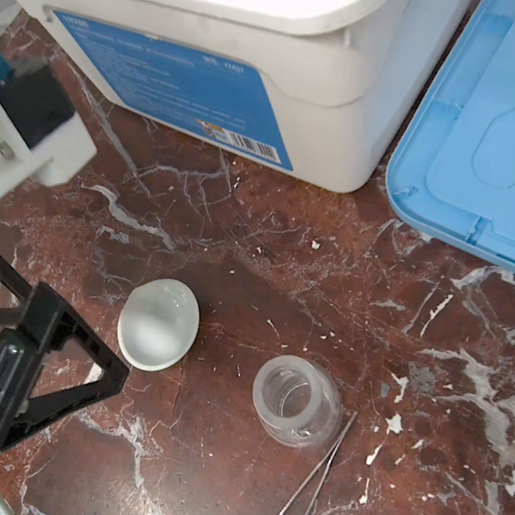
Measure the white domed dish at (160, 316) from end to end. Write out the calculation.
Actual span ≈ 6.4 cm
Edges: (158, 279), (158, 370)
Span in the image = 370 - 279 = 91 px
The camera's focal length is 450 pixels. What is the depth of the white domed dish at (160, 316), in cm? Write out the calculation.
Distance from the camera = focal length · actual span / span in the image = 450 · 6.4 / 91 = 31.6 cm
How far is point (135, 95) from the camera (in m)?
0.37
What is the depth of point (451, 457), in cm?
26.0
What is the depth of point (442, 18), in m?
0.28
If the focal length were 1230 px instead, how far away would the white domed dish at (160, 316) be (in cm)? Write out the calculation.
Distance from the camera = focal length · actual span / span in the image = 1230 · 6.4 / 91 = 86.5 cm
